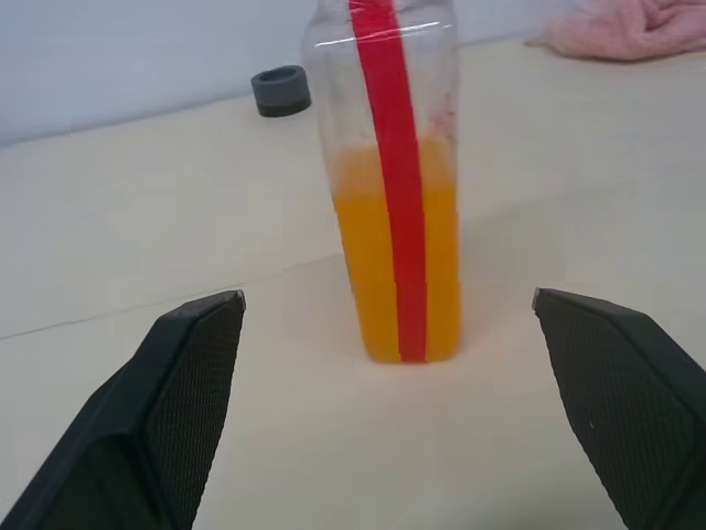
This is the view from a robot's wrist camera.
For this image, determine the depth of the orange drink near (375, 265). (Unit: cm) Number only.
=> 15.1
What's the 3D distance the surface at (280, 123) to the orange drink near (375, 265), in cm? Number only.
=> 33.3
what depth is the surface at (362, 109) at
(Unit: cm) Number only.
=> 12.5
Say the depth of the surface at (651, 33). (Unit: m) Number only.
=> 0.396
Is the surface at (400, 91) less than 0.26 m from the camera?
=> Yes
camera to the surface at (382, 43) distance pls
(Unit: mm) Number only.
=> 116
